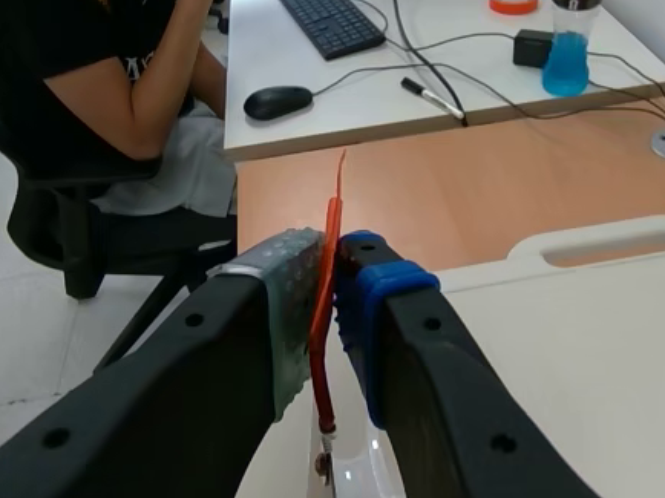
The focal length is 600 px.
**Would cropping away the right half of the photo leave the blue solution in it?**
No

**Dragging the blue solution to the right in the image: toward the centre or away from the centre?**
Away from the centre

